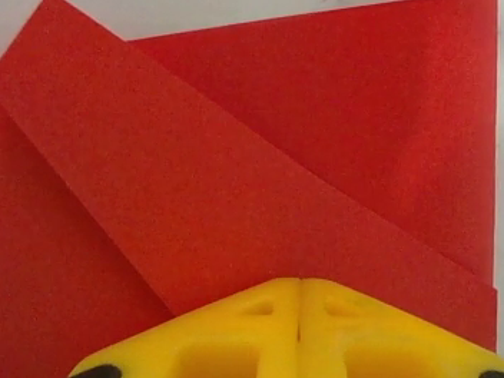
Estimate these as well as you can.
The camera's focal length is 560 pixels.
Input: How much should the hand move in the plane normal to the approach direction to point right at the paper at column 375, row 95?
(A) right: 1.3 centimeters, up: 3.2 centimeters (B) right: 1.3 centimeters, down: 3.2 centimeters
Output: A
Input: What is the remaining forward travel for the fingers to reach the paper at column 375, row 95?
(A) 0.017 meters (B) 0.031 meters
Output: A
